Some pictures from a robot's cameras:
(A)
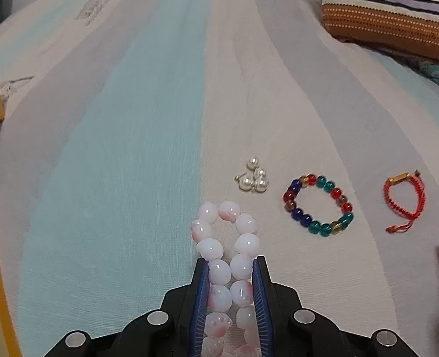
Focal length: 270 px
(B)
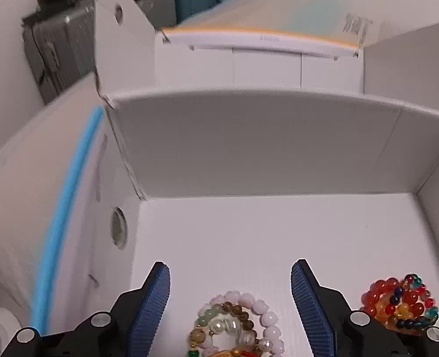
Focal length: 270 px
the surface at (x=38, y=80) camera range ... 63 cm
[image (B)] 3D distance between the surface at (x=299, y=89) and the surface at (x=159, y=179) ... 14 cm
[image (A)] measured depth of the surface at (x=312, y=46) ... 55 cm
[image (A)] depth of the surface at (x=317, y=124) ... 32 cm
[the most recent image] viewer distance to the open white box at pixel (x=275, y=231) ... 24 cm
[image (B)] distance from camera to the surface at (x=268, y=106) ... 19 cm
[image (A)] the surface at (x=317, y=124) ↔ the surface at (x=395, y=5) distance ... 59 cm
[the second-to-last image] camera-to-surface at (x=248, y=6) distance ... 71 cm
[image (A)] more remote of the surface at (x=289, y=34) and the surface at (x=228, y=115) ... the surface at (x=289, y=34)
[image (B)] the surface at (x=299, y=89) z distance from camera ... 18 cm
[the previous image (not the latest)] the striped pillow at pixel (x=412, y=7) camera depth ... 49 cm
